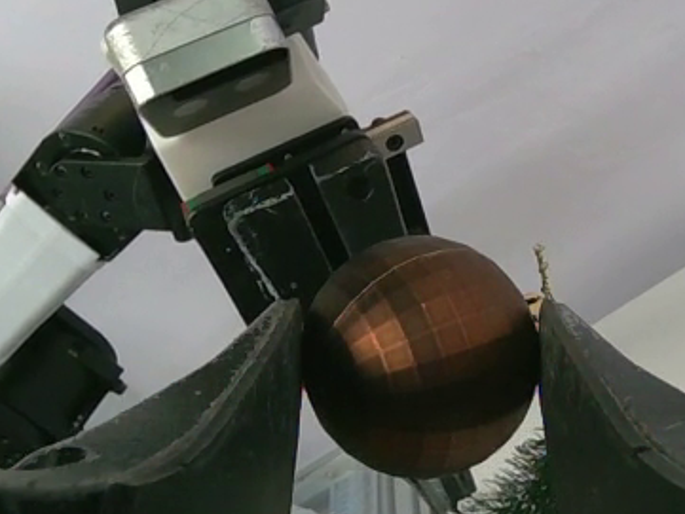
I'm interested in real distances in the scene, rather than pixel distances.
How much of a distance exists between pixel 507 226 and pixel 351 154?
0.592 m

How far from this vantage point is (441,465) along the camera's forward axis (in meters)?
0.138

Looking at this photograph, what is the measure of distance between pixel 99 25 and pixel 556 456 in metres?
0.694

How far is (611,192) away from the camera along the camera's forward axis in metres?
0.769

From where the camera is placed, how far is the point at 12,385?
0.503 metres

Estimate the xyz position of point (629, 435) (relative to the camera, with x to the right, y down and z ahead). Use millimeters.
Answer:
(31, 19, 78)

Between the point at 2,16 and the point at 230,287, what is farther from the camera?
the point at 2,16

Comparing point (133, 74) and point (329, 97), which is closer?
point (133, 74)

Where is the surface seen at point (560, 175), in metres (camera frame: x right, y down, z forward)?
(0.231, -0.086, 0.763)

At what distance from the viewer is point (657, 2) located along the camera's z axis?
0.679m

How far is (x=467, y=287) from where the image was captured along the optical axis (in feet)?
0.457

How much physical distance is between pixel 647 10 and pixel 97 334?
0.568 metres

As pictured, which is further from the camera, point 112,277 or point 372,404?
point 112,277

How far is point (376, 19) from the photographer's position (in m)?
0.699

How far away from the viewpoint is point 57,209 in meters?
0.362

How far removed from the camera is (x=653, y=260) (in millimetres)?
803

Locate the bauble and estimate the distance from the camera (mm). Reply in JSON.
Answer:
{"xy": [422, 382], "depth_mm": 131}

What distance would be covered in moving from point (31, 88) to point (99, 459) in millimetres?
741
